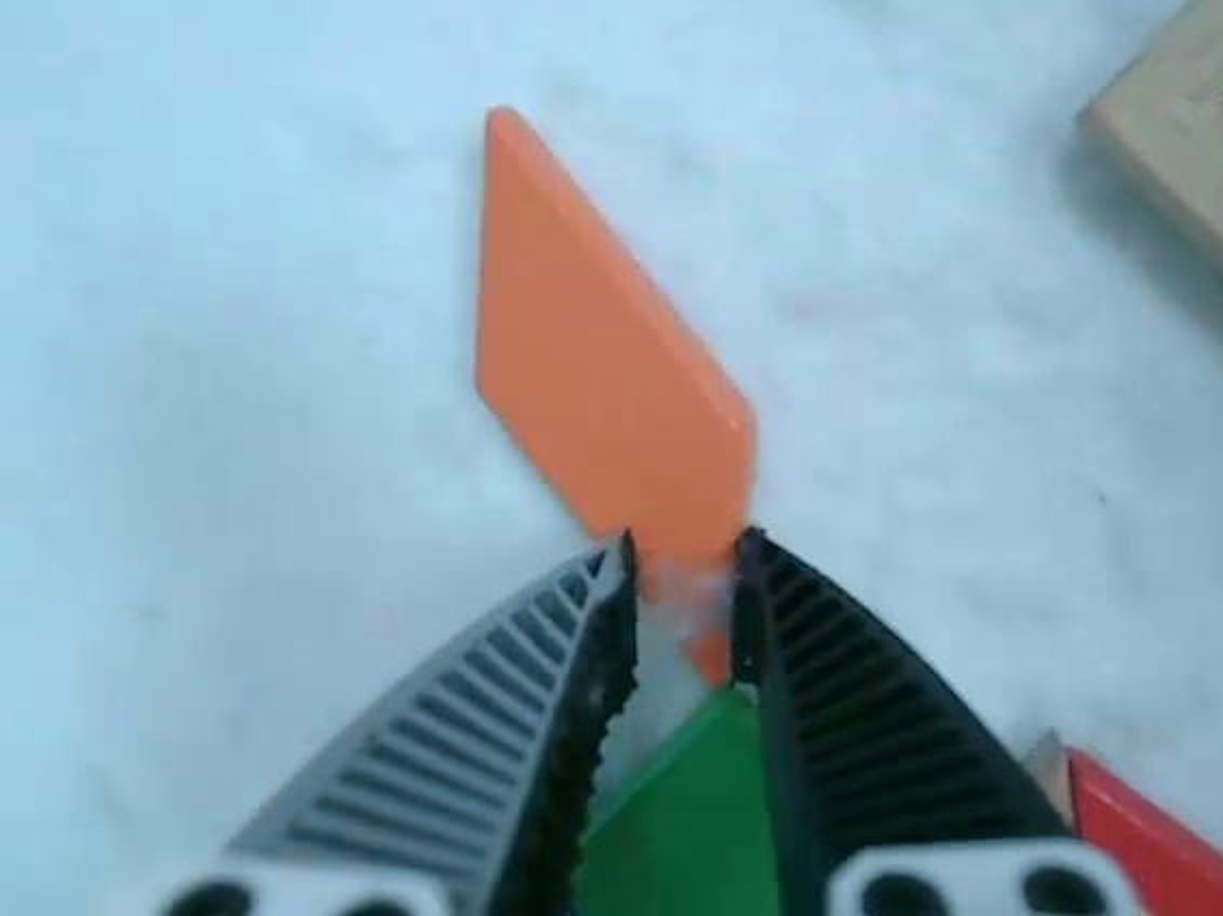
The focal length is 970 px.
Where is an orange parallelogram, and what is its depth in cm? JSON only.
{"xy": [601, 359], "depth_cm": 11.7}
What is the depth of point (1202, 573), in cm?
11.3
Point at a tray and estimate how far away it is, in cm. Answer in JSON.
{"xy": [1211, 160], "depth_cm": 10.2}
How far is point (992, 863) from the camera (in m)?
0.075
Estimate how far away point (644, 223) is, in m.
0.121
